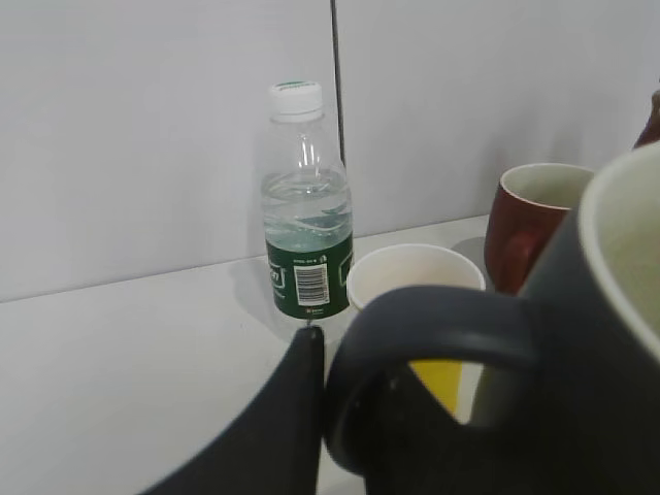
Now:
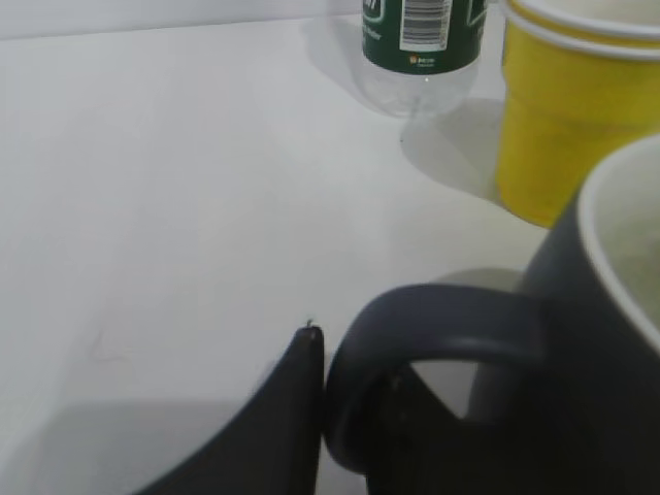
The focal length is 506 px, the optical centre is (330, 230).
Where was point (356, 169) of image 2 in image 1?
hidden
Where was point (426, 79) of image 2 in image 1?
[319, 321]
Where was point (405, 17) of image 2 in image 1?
[299, 286]
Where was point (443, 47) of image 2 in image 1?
[327, 301]
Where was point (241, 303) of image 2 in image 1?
out of view
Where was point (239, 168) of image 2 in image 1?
[188, 406]
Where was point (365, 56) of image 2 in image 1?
[276, 306]
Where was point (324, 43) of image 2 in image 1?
[247, 284]
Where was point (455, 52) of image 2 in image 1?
[336, 302]
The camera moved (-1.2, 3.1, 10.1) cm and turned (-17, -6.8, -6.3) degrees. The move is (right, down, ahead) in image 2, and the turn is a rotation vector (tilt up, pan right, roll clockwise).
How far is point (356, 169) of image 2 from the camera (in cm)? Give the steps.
Same point in image 1: hidden, so can't triangulate
Depth ≈ 22.5 cm
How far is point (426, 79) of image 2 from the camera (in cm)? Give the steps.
Same point in image 1: (319, 321)
Lens distortion: small
Without the rotation = (319, 321) rotated by (17, 6.8, 6.3) degrees = (378, 171)
Shift in y = 171 - 79 = 92 px
Pixels from centre = 171 - 230 = -59 px
Depth = (focal length * move down - pixels from centre * move ahead) / shift = (506 * 3.1 - (-59) * 10.1) / 92 = (1568.6 - (-595.9)) / 92 = 2164.5 / 92 = 23.5 cm
